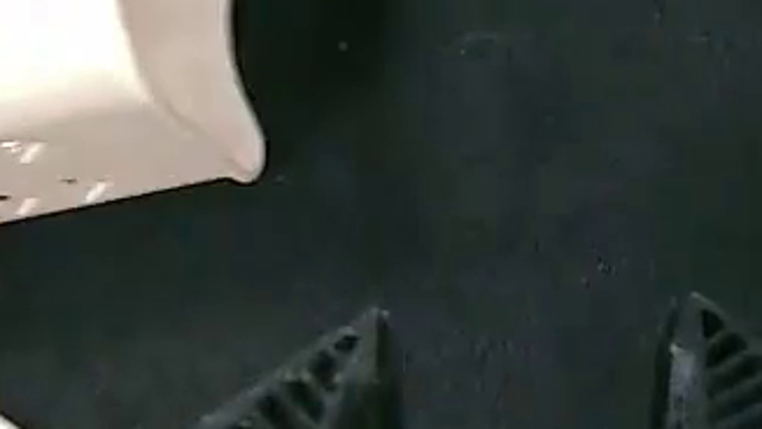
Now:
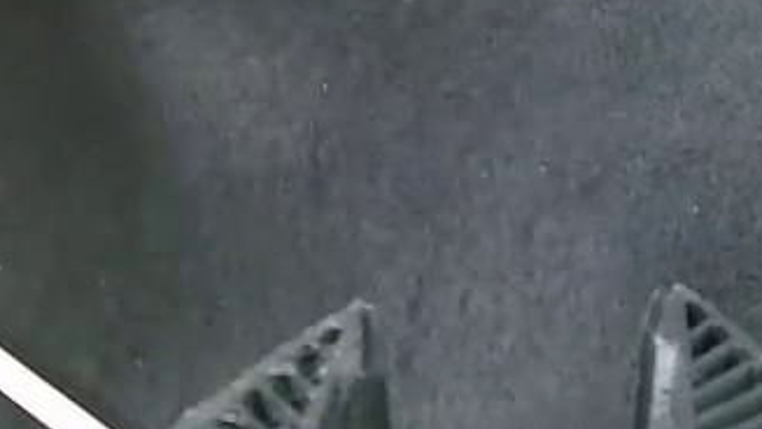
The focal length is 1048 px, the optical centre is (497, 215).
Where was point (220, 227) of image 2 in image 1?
[197, 307]
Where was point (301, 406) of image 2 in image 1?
on the gripper
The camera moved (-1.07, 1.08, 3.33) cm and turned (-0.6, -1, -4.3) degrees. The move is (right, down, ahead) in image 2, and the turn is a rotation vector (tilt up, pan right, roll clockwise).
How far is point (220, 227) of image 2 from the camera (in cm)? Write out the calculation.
In image 1: (197, 307)
Lens distortion: small
With the camera's turn undone = (197, 307) rotated by (0.6, 1, 4.3) degrees = (211, 274)
Disparity in y = 274 − 227 = 47 px
Pixels from centre = 274 − 215 = 59 px
Depth = (focal length × move down − pixels from centre × move ahead) ÷ disparity = (1048 × 1.08 − 59 × 3.33) ÷ 47 = (1131.84 − 196.47) ÷ 47 = 935.37 ÷ 47 = 19.9 cm
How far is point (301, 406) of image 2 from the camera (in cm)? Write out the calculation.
In image 1: it moves with the camera, so can't triangulate
Depth by eye ≈ 11.8 cm
